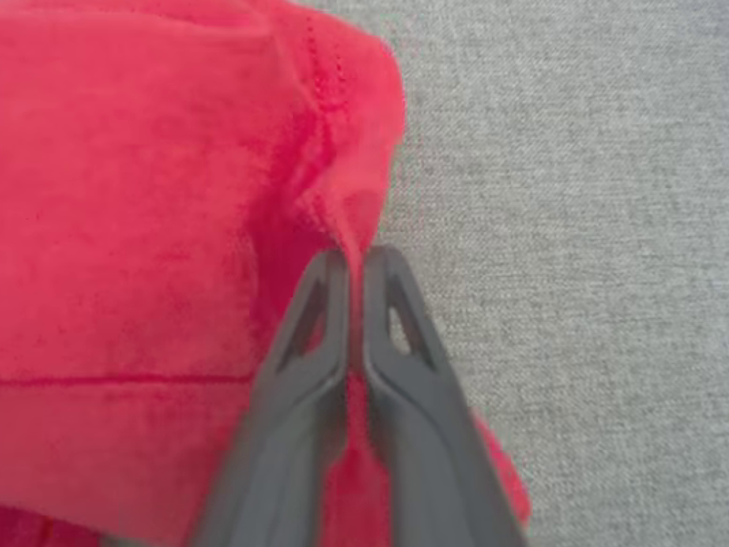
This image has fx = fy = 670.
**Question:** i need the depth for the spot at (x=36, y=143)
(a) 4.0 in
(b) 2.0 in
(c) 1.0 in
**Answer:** a

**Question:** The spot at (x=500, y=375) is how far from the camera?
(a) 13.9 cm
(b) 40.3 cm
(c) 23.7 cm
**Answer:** a

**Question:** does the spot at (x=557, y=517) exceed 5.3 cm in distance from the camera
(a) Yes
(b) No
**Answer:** a

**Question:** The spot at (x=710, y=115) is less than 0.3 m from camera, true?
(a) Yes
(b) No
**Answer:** a

